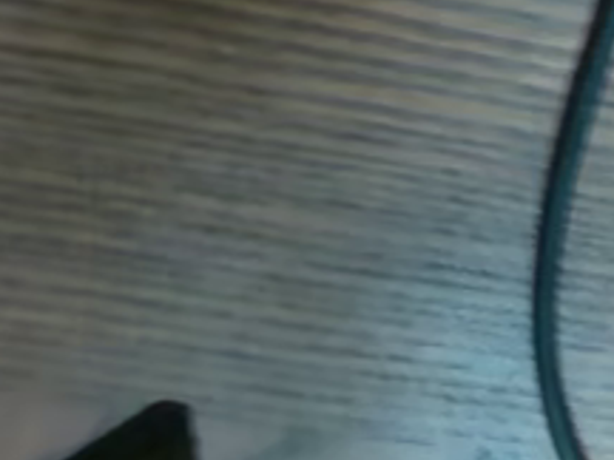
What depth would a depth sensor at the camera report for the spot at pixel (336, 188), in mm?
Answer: 149
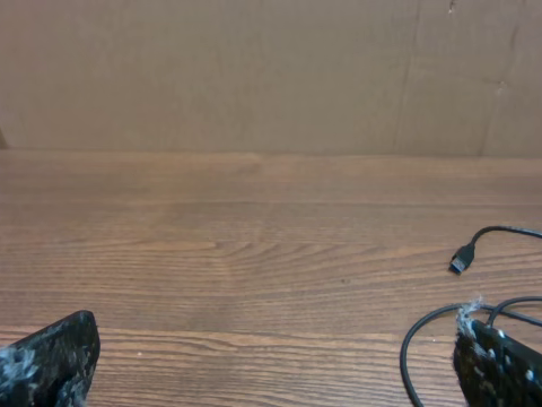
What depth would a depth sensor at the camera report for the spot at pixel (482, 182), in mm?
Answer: 520
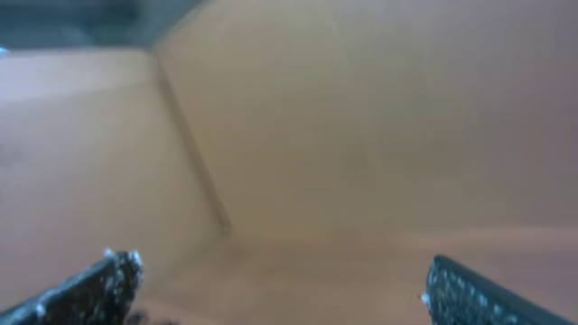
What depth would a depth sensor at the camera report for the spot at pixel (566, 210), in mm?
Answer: 541
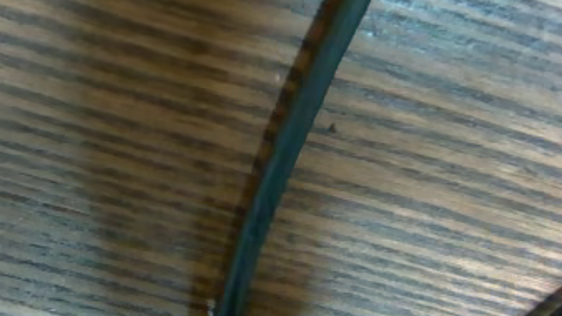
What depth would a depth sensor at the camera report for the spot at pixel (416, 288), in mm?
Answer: 92
